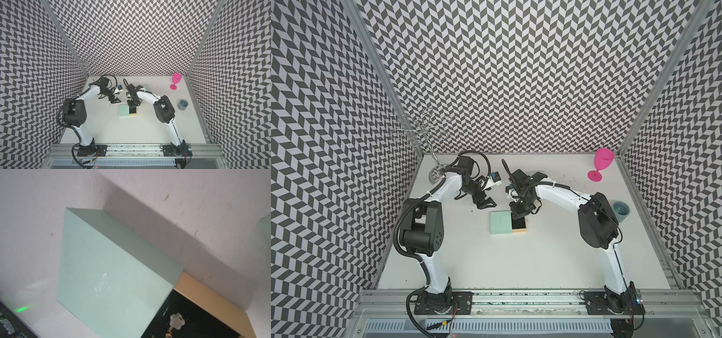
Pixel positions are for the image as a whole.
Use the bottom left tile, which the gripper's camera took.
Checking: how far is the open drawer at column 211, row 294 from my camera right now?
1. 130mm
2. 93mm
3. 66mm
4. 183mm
2. 93mm
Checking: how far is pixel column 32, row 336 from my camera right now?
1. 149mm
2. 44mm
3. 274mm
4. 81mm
3. 274mm
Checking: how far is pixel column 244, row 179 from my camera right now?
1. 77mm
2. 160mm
1. 77mm
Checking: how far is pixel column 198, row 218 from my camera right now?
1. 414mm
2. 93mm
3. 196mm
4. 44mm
2. 93mm
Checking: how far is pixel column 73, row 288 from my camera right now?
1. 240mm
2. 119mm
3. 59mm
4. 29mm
2. 119mm
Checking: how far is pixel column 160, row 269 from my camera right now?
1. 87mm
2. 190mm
1. 87mm
